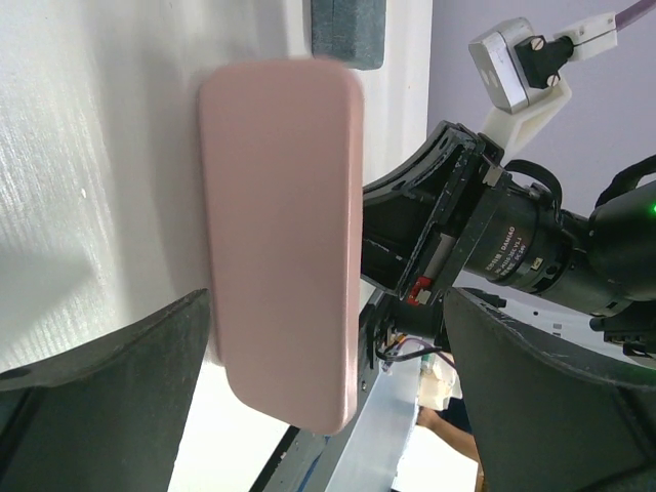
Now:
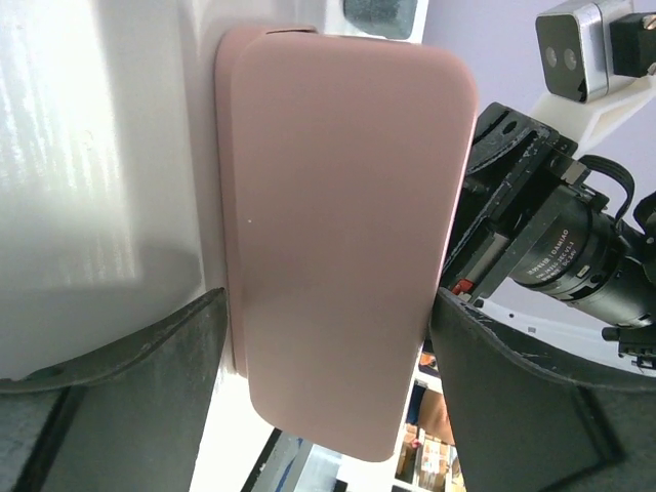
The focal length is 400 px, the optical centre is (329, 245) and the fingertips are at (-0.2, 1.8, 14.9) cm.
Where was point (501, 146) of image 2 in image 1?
[435, 160]
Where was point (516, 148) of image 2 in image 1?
[447, 160]
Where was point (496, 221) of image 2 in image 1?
[444, 225]
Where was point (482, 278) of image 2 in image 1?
[437, 275]
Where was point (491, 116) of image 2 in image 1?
[436, 133]
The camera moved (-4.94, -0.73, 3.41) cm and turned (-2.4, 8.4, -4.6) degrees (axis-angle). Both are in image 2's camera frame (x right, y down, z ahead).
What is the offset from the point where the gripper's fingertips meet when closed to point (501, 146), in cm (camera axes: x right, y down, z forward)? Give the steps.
In image 1: (435, 160)
Lens distortion: small
With the camera's turn undone = (435, 160) rotated by (2.4, -8.4, 4.6) degrees = (382, 151)
Disparity in x = 382 - 501 = -119 px
Pixels from centre = 382 - 329 = 53 px
Depth = (focal length * move right - pixels from centre * move ahead) / disparity = (400 * (-4.94) - 53 * 3.41) / (-119) = (-1976 - 180.73) / (-119) = -2156.73 / (-119) = 18.1 cm
Right of the camera = (x - centre x) * depth / focal length = (501 - 329) * 18.1 / 400 = 7.8 cm
Down from the camera = (y - centre y) * depth / focal length = (146 - 245) * 18.1 / 400 = -4.5 cm
From the fingertips = (right, down, depth) - fingertips = (7.8, -4.5, 18.1) - (-0.2, 1.8, 14.9) = (8.0, -6.3, 3.2) cm
Between the fingers? no
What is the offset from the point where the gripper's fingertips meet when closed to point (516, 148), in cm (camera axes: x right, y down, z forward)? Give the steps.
In image 1: (447, 160)
Lens distortion: small
With the camera's turn undone = (447, 160) rotated by (2.4, -8.4, 4.6) degrees = (393, 153)
Disparity in x = 393 - 516 = -123 px
Pixels from centre = 393 - 329 = 64 px
Depth = (focal length * move right - pixels from centre * move ahead) / disparity = (400 * (-4.94) - 64 * 3.41) / (-123) = (-1976 - 218.24) / (-123) = -2194.24 / (-123) = 17.8 cm
Right of the camera = (x - centre x) * depth / focal length = (516 - 329) * 17.8 / 400 = 8.3 cm
Down from the camera = (y - centre y) * depth / focal length = (148 - 245) * 17.8 / 400 = -4.3 cm
From the fingertips = (right, down, depth) - fingertips = (8.3, -4.3, 17.8) - (-0.2, 1.8, 14.9) = (8.5, -6.1, 2.9) cm
Between the fingers? no
